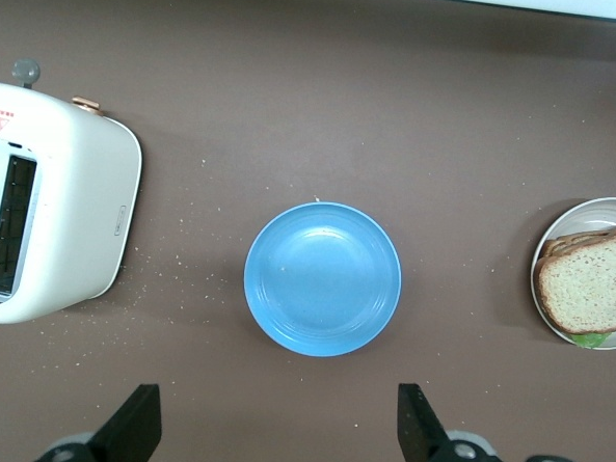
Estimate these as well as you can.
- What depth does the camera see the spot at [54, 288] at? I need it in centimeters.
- About 38.3 centimeters from the camera.
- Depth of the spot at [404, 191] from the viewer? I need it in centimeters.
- Maybe 52.8 centimeters.
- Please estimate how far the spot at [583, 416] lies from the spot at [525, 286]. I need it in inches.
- Around 8.1 inches.
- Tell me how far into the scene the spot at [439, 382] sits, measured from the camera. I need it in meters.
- Roughly 0.544 meters.
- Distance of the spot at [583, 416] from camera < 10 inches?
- No.
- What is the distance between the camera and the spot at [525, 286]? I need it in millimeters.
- 538 millimeters from the camera.
